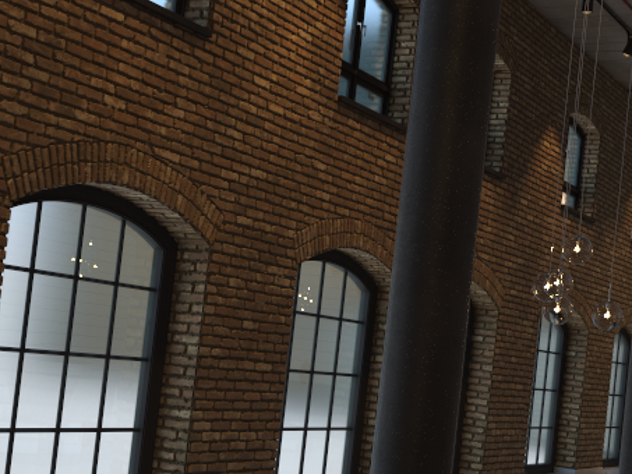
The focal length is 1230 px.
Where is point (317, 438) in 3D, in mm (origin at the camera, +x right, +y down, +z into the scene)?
(12, 2047, 12450)

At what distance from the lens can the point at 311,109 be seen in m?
11.2

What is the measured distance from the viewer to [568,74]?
17484mm

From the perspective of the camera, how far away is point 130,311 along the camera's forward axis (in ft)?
31.6

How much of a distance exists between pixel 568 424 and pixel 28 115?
42.7 ft

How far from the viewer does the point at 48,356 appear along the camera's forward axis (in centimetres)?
879

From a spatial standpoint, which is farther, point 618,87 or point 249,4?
point 618,87

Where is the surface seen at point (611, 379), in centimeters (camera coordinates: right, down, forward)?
(512, 249, 2174)

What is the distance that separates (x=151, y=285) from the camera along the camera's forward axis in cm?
985

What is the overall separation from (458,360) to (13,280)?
3.87 meters

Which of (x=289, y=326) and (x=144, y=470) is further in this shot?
(x=289, y=326)

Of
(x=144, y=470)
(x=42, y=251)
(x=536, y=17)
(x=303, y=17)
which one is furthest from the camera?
(x=536, y=17)

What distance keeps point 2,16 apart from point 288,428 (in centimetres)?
557

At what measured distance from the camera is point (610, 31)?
1690 cm

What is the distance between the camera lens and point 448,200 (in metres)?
5.72

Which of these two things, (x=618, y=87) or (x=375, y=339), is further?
(x=618, y=87)

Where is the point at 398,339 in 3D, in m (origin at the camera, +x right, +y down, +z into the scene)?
(0.38, 0.48, 5.72)

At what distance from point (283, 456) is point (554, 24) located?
7.82 metres

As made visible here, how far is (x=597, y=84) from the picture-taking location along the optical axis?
18.7 meters

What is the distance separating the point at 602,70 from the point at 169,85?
11.0m

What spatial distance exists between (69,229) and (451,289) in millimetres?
4044

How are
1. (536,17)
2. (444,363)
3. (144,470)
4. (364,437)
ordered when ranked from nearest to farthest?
(444,363) < (144,470) < (364,437) < (536,17)

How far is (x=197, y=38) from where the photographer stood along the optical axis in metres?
9.58
